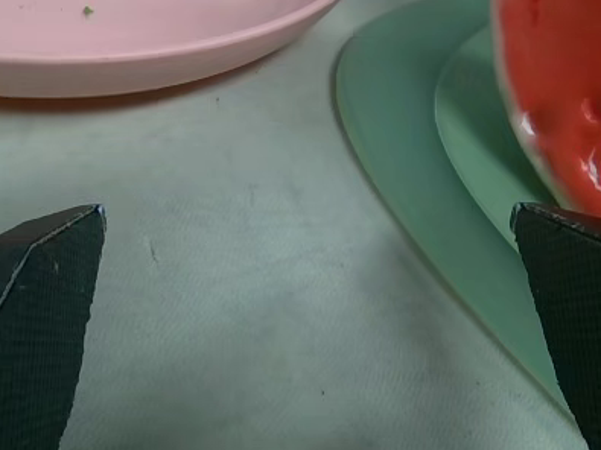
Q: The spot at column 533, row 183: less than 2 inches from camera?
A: No.
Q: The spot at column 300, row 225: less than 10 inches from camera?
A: Yes.
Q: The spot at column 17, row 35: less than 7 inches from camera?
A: Yes.
